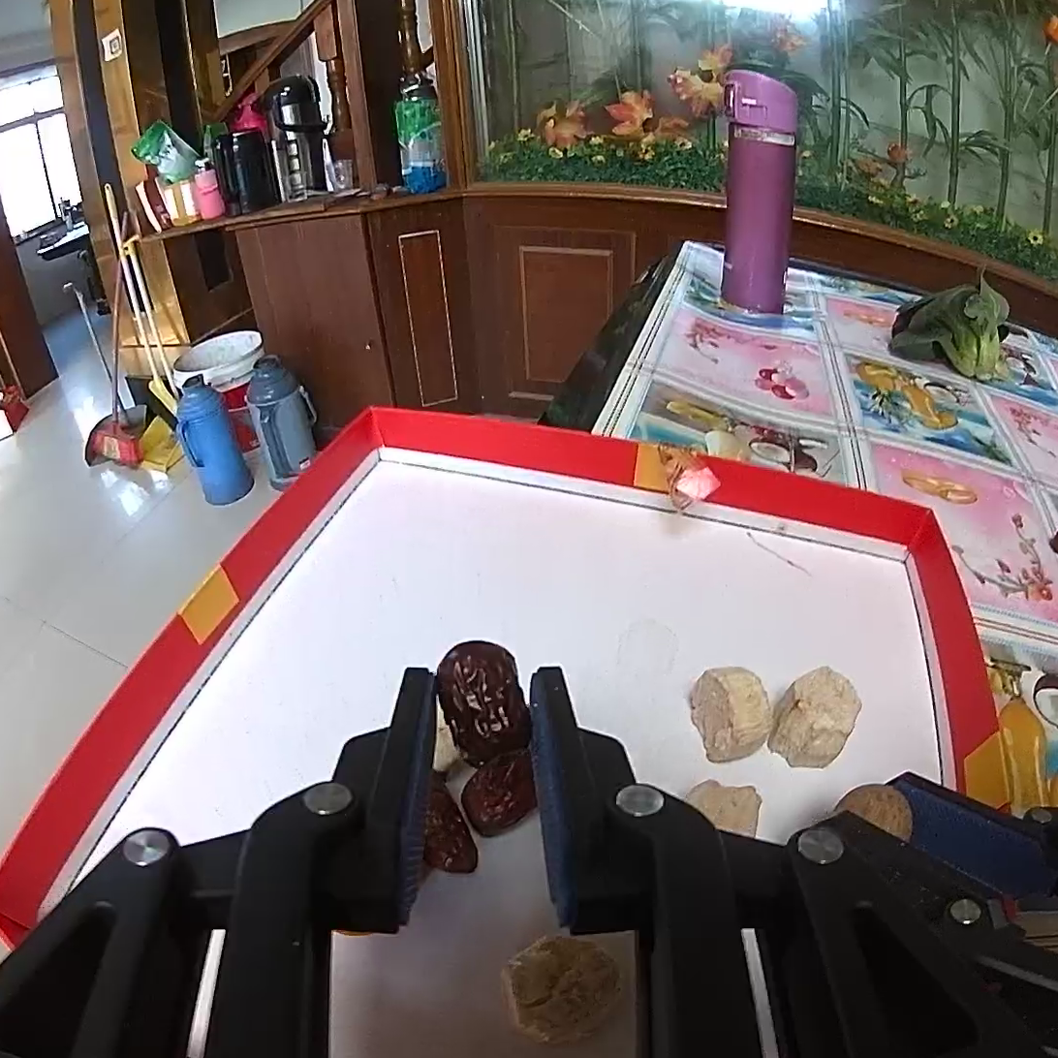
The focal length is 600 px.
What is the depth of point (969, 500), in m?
0.255
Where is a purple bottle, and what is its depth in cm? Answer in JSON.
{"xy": [756, 102], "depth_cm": 35.2}
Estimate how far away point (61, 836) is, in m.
0.130
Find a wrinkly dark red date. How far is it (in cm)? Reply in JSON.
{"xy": [476, 675], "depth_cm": 11.6}
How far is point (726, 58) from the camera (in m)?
0.878
